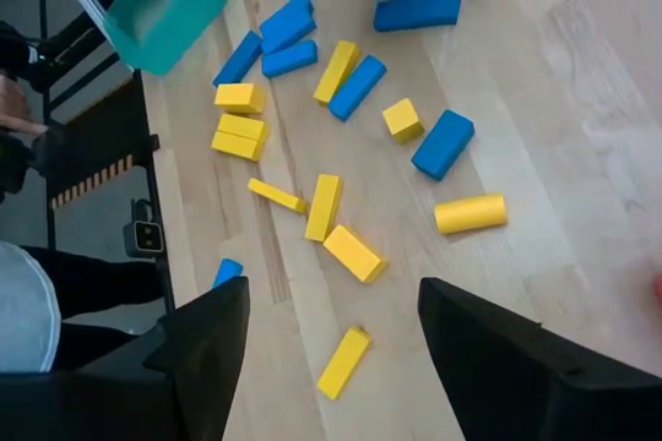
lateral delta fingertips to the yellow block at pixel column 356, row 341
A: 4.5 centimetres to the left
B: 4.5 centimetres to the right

B

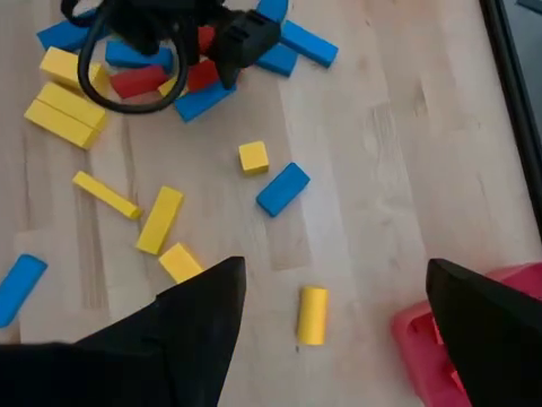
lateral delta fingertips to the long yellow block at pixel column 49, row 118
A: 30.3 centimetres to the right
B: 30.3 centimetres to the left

B

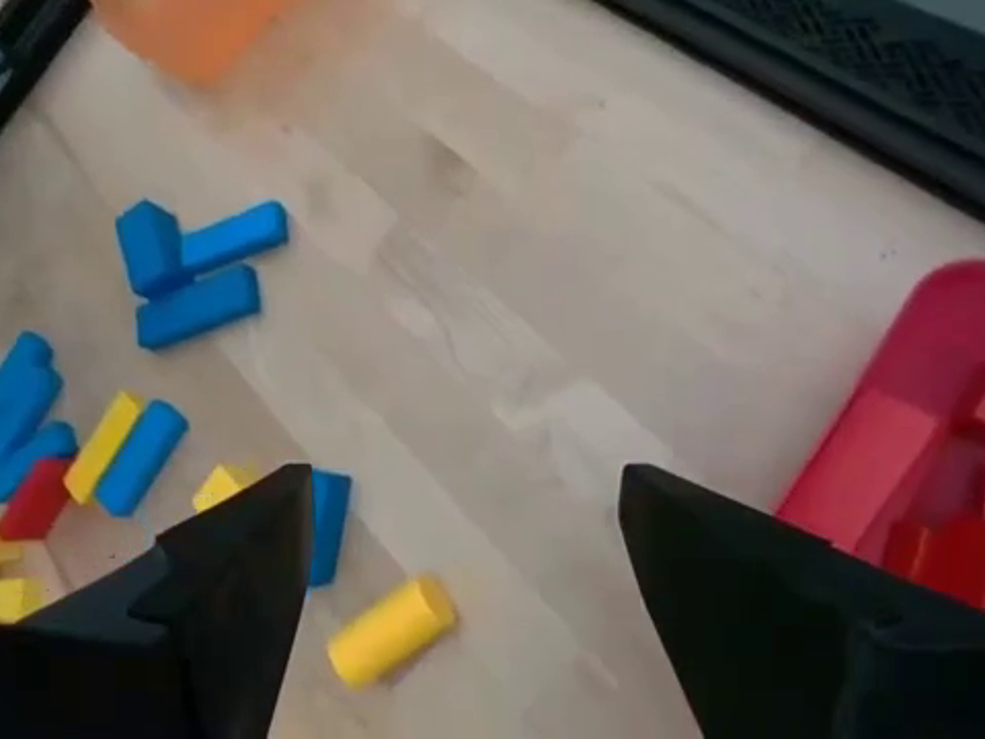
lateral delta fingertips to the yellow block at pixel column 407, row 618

1.3 centimetres to the left

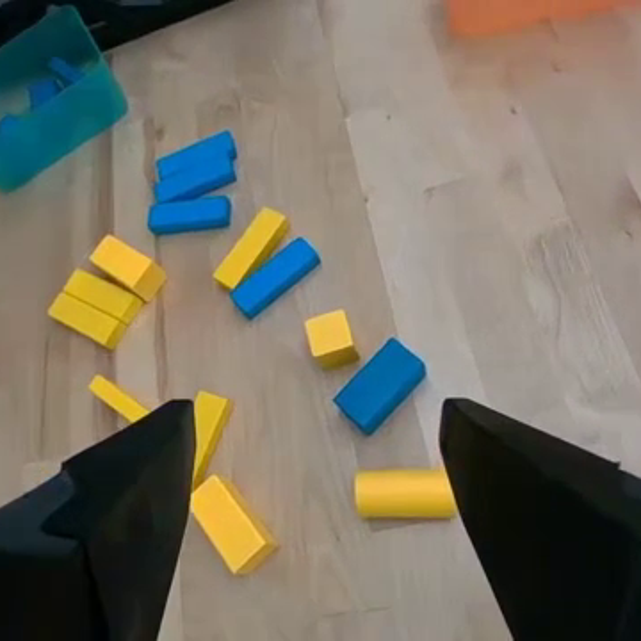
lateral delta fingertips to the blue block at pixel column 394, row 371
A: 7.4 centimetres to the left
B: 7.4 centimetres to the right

B

